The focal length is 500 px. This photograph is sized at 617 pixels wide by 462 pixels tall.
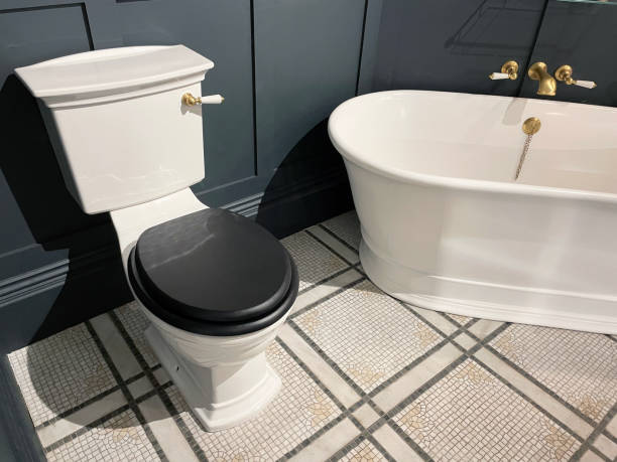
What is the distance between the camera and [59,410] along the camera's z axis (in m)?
1.42

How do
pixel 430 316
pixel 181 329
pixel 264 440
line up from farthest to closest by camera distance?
pixel 430 316
pixel 264 440
pixel 181 329

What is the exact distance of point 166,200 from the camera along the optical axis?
147 centimetres

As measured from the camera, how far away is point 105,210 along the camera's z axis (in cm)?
137

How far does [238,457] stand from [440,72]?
5.40ft

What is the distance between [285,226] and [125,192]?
0.85 meters

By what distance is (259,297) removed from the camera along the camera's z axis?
116 centimetres

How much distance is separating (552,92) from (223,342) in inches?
58.2

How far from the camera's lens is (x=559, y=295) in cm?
168

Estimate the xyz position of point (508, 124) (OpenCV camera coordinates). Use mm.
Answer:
(807, -431, 2004)

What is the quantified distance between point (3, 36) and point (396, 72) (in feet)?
4.70

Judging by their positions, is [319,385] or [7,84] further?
[319,385]

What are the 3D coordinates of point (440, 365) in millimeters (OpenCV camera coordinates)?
(418, 430, 1580)

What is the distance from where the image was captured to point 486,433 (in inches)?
55.0

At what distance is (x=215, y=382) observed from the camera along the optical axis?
133 centimetres

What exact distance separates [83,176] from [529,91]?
5.72ft

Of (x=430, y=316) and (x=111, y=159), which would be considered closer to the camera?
(x=111, y=159)

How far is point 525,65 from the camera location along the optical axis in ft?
6.58

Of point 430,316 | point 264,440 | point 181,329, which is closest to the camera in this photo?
point 181,329

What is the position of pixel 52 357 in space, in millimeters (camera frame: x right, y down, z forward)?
(-804, 400, 1563)

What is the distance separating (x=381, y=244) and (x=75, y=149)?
1037 mm

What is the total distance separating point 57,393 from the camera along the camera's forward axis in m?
1.46

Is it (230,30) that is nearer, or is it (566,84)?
(230,30)
